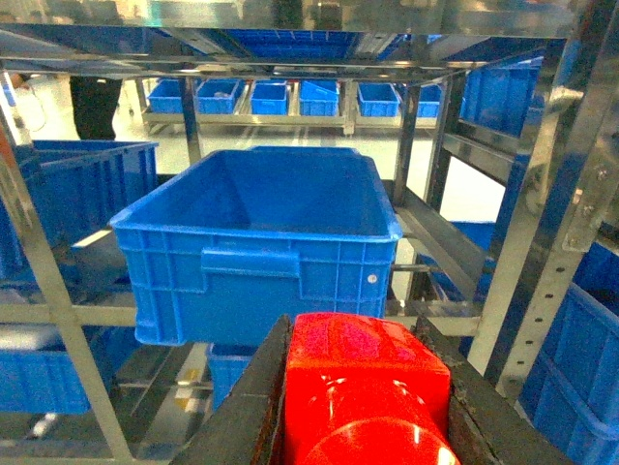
1. please estimate depth for the red block at (363, 383)
~7.1 centimeters
2. Which has more distance from the camera: the spot at pixel (31, 291) or the spot at pixel (38, 207)?
the spot at pixel (31, 291)
3. Of the spot at pixel (115, 306) and the spot at pixel (530, 436), which one is farther from the camera?
the spot at pixel (115, 306)
4. Which one is farther, camera-wise: the spot at pixel (527, 387) or the spot at pixel (86, 325)?
the spot at pixel (527, 387)
5. Need depth of the spot at pixel (44, 296) from the camera.
~60.8 centimeters
6. Find the distance between the spot at pixel (530, 436) and the red block at (363, 383).
~2.8 centimeters
7. Could you tell me how far apart the spot at pixel (44, 296) and the spot at pixel (31, 291) really are?
~3.6 centimeters
8. For the log: distance between the spot at pixel (115, 306) and the spot at pixel (527, 387)?
~81.5 centimeters
